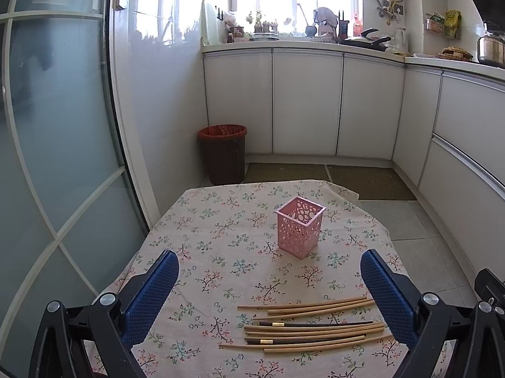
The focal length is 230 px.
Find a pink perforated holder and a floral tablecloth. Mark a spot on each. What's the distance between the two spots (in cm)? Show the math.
Pink perforated holder: at (300, 230), depth ~ 42.8 cm
Floral tablecloth: at (212, 236), depth ~ 52.9 cm
Offset across the image ~ 20.2 cm
Depth offset = 52.9 - 42.8 = 10.1 cm
Straight-line distance = sqrt(offset across the image**2 + depth offset**2) = sqrt(20.2**2 + 10.1**2) = 22.6 cm
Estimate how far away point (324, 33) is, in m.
1.39
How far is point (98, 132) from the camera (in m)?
0.36
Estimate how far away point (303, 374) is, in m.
0.25
